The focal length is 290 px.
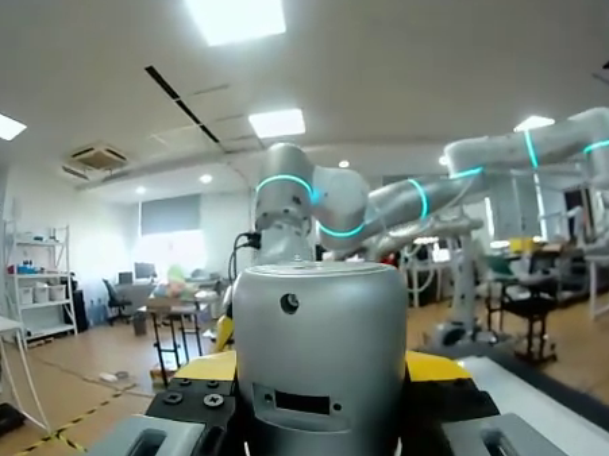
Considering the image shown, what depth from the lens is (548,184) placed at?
150.37 inches

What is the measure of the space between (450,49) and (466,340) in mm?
2389

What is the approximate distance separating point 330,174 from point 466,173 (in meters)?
0.320

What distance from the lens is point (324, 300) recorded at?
6.7 centimetres

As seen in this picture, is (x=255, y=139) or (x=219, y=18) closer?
(x=219, y=18)

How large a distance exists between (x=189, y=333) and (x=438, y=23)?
407.2 cm

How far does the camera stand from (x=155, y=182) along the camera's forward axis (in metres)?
4.317

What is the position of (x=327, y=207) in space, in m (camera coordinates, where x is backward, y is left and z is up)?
(-0.530, -0.042, 0.039)

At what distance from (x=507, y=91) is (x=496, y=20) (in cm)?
123.6

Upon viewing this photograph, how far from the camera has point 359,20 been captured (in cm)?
163.8

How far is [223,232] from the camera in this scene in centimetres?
478.2

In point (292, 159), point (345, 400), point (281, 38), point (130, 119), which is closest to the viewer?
point (345, 400)

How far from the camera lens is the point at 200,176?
434.4 cm

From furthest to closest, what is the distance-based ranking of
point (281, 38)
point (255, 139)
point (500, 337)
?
1. point (255, 139)
2. point (281, 38)
3. point (500, 337)

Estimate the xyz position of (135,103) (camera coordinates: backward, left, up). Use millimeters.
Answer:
(-2278, 1691, 1223)

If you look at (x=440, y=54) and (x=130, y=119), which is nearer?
(x=440, y=54)

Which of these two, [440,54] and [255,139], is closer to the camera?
[440,54]

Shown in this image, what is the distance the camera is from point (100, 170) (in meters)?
3.687

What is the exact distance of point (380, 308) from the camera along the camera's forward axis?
0.228ft

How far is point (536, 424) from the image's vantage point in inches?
9.21

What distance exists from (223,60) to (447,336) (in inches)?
114.81

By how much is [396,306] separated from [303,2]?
2.044 meters

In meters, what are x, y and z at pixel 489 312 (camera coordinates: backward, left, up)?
(-2.131, -1.669, -0.775)
